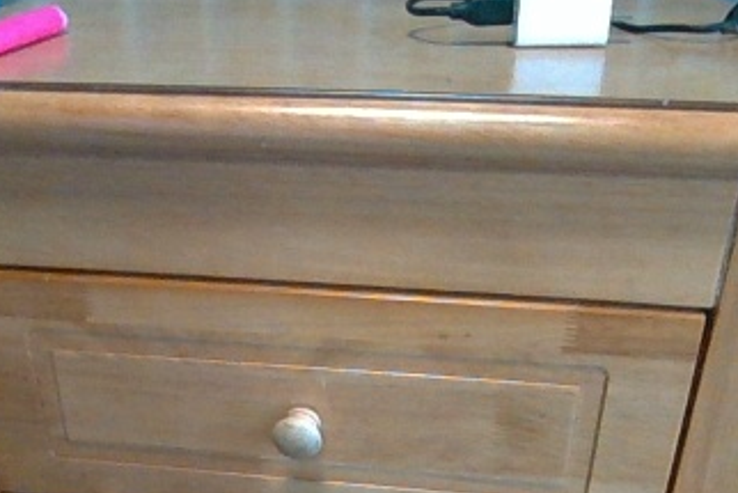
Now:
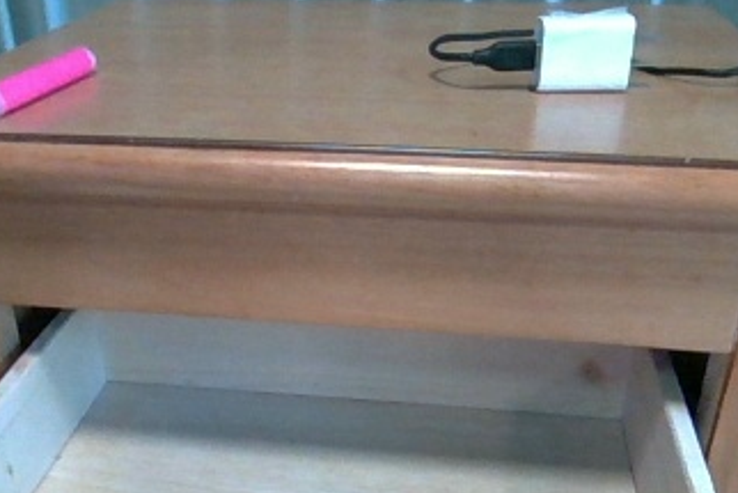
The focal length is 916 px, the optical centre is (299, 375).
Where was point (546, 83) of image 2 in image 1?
[525, 38]
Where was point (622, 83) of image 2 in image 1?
[602, 39]
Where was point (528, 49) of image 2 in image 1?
[505, 1]
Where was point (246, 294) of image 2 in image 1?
[216, 249]
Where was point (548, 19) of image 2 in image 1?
out of view
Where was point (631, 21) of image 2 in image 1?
out of view
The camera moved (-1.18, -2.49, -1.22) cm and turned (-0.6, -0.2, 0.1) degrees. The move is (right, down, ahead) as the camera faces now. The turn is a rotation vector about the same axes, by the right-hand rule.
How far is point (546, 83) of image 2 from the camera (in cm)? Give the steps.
Same point in image 1: (525, 38)
Lens distortion: small
With the camera's turn undone = (525, 38) rotated by (0.6, 0.2, -0.1) degrees = (529, 26)
Shift in y = 26 - 83 = -57 px
Pixels from centre = 26 - 375 = -349 px
Depth = (focal length * move down - pixels from centre * move ahead) / shift = (916 * (-2.49) - (-349) * (-1.22)) / (-57) = (-2280.84 - 425.78) / (-57) = -2706.62 / (-57) = 47.5 cm
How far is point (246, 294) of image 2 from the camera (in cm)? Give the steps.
Same point in image 1: (216, 249)
Lens distortion: small
With the camera's turn undone = (216, 249) rotated by (0.6, 0.2, -0.1) degrees = (219, 239)
Shift in y = 239 - 294 = -55 px
Pixels from centre = 239 - 375 = -136 px
Depth = (focal length * move down - pixels from centre * move ahead) / shift = (916 * (-2.49) - (-136) * (-1.22)) / (-55) = (-2280.84 - 165.92) / (-55) = -2446.76 / (-55) = 44.5 cm
